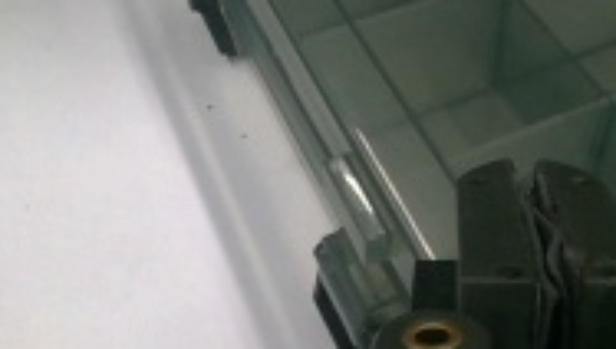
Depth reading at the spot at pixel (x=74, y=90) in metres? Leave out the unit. 0.235
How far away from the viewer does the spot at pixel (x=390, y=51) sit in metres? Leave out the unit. 0.185
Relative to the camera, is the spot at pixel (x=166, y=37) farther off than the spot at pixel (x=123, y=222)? Yes.
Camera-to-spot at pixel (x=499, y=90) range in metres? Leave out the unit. 0.210
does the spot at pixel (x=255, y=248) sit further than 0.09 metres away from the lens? Yes.
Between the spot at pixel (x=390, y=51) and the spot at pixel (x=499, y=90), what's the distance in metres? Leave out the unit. 0.044
